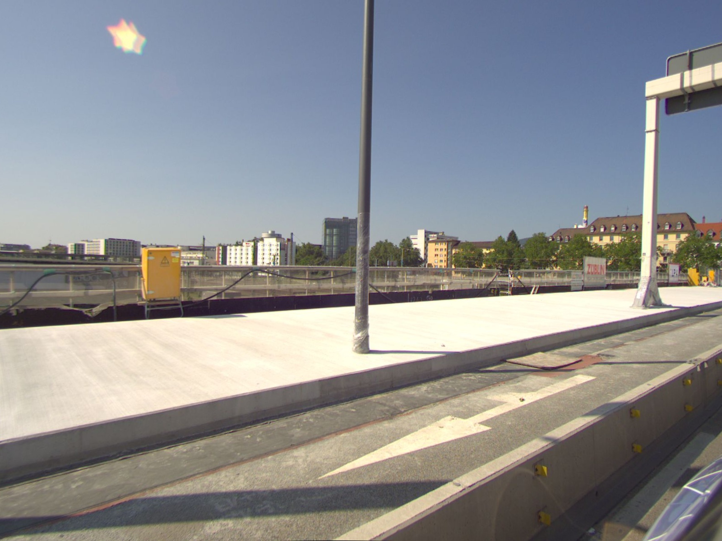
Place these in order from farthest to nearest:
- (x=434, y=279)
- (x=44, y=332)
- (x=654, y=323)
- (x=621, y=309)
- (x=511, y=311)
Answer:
(x=434, y=279) > (x=621, y=309) > (x=654, y=323) > (x=511, y=311) > (x=44, y=332)

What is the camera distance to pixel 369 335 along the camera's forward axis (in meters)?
7.99

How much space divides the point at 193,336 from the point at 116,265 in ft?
10.4

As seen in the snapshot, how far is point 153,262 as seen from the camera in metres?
9.24

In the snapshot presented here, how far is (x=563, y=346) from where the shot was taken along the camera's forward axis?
926 cm

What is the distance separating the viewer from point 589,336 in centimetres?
1048

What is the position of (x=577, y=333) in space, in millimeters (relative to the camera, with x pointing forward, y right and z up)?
(10041, 4704, -1315)

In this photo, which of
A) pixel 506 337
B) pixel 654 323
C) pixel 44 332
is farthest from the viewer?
pixel 654 323

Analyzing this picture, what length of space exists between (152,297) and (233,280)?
2.04 m

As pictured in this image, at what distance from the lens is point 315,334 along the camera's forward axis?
7851 mm

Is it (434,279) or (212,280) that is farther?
(434,279)

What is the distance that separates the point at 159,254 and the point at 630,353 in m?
9.25

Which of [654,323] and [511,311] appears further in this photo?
[654,323]

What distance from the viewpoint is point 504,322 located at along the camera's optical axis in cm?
1033

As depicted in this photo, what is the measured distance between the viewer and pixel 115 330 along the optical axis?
293 inches

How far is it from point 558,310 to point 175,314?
1042cm

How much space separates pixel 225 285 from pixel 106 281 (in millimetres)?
2694

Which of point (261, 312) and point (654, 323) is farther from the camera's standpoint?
point (654, 323)

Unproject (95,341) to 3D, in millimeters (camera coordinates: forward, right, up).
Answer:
(6594, -4022, -1036)

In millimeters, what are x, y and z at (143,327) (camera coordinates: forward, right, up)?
(7872, -3921, -993)

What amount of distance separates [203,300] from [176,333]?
299 centimetres

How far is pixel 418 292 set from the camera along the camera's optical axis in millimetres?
15878

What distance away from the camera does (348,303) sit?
13572 mm
